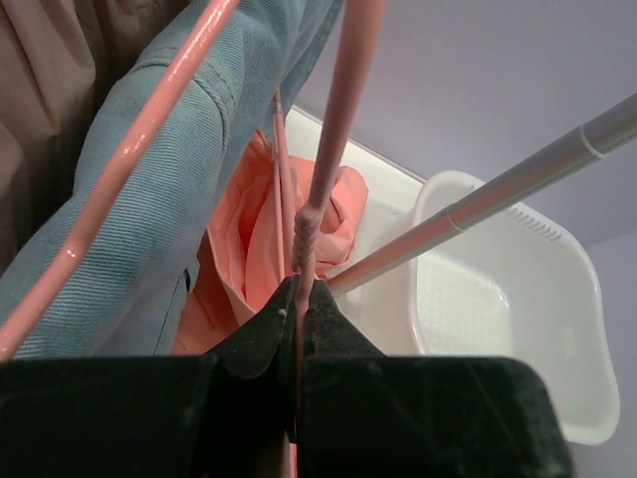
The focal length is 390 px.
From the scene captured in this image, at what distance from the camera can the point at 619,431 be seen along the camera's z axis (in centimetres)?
58.3

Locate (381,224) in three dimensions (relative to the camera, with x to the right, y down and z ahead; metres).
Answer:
(0.093, -0.031, 0.600)

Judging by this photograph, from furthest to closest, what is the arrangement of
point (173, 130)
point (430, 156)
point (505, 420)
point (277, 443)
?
point (430, 156), point (173, 130), point (277, 443), point (505, 420)

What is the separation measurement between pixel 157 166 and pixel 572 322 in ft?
2.01

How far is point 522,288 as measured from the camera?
62.8 cm

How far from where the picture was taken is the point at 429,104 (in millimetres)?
547

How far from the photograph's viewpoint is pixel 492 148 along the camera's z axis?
590mm

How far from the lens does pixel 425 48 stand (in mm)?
479

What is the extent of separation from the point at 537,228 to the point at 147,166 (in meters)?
0.55

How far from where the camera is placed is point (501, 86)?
19.65 inches

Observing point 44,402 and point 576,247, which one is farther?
point 576,247

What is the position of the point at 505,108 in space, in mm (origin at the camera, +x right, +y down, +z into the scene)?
(250, -185, 525)

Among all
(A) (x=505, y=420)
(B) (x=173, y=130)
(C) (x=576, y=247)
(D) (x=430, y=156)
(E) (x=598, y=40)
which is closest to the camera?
(A) (x=505, y=420)

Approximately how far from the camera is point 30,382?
0.03 meters

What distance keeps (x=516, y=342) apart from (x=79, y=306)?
646 millimetres

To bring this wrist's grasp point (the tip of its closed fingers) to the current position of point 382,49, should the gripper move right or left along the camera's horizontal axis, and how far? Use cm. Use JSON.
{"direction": "right", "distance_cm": 8.4}

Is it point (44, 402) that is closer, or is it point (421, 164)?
point (44, 402)

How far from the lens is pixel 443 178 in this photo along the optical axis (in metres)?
0.47

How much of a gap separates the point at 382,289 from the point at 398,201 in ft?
0.69

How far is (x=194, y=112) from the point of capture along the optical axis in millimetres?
161

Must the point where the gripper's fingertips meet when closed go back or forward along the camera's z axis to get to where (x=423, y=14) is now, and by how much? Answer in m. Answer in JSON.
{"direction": "forward", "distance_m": 0.296}

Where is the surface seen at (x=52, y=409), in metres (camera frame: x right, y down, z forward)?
(-0.022, 0.013, 0.031)

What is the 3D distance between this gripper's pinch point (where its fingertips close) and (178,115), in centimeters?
8.5

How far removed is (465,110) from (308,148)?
0.753 feet

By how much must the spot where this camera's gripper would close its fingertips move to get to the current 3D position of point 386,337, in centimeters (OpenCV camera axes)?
(7.9, 8.8, 28.8)

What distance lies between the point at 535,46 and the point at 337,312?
1.599 ft

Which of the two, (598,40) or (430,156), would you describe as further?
(430,156)
